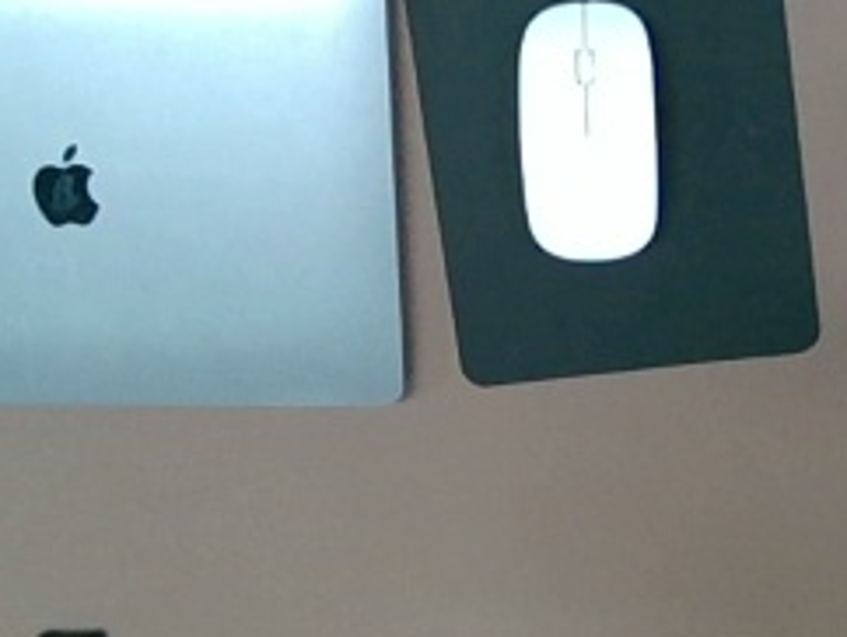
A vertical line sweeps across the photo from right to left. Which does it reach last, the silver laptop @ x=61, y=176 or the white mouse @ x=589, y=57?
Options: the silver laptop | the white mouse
the silver laptop
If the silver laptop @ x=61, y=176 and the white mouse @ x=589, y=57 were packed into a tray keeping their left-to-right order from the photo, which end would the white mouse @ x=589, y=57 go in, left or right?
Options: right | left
right
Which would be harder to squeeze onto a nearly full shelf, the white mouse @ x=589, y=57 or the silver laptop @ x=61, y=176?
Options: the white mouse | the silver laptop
the silver laptop
